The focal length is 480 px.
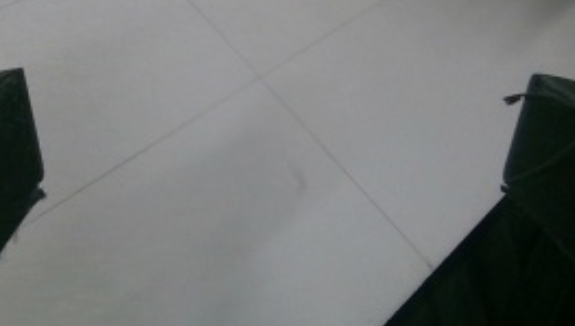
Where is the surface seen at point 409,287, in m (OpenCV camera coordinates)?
(0.047, 0.048, 0.192)

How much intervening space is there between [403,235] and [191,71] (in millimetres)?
113

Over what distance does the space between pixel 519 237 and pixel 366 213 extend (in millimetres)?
68

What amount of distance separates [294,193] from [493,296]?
8.9cm

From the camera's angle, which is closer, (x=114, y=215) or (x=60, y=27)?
(x=114, y=215)

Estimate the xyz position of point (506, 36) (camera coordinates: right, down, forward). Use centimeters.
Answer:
(11.8, -6.9, 26.5)

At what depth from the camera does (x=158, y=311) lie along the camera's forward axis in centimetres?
16.4

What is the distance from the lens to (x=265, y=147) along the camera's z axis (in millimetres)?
200

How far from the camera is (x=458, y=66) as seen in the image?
24.7 centimetres

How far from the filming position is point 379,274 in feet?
0.63

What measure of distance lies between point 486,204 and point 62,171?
177 millimetres

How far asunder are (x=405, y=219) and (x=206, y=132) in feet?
0.29

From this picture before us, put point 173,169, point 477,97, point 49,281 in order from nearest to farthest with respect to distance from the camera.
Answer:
point 49,281
point 173,169
point 477,97

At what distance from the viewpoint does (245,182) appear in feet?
0.63

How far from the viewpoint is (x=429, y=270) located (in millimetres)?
197

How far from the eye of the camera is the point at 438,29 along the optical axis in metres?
0.25

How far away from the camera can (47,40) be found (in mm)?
193

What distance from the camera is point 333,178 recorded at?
20.2 cm

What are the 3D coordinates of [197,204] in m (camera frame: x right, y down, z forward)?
(-0.035, 0.016, 0.182)

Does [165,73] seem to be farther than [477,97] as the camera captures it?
No

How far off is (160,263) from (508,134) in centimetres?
17.2

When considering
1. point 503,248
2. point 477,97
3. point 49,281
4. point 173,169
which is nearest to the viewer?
point 49,281
